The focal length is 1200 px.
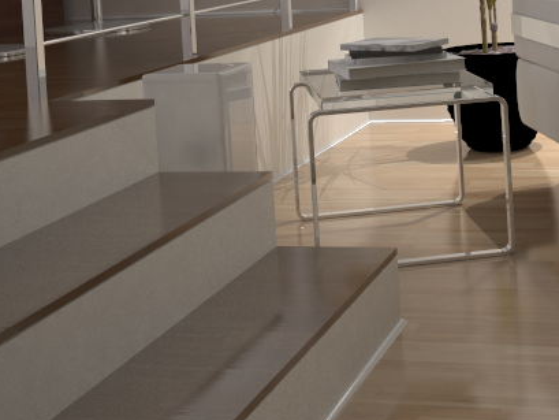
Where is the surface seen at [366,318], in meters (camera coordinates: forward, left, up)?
(2.22, -0.16, -0.19)

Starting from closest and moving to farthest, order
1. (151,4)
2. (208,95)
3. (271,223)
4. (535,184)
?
(271,223)
(208,95)
(535,184)
(151,4)

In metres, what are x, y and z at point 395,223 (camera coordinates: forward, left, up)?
(3.20, -0.30, -0.04)

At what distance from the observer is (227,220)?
2.26m

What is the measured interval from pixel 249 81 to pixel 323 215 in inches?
24.6

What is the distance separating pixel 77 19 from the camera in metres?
5.13

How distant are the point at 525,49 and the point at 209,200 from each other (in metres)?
1.38

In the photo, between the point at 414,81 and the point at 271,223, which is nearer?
the point at 271,223

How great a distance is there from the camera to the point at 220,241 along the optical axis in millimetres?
2235

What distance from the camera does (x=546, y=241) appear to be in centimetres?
291

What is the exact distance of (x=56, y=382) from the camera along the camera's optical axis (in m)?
1.74

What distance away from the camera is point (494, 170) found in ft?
12.3

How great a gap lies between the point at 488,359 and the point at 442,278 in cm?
50

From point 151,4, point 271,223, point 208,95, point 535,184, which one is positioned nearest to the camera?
point 271,223

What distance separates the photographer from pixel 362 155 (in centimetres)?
414

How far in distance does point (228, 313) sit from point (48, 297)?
1.41 ft

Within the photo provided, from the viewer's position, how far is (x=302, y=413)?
192 cm

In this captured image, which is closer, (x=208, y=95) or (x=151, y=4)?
(x=208, y=95)

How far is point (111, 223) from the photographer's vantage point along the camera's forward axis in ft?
7.01

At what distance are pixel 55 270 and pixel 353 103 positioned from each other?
3.37ft

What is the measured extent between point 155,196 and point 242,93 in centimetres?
53

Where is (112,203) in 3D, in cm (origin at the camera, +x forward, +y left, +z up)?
(229, 30, 2)
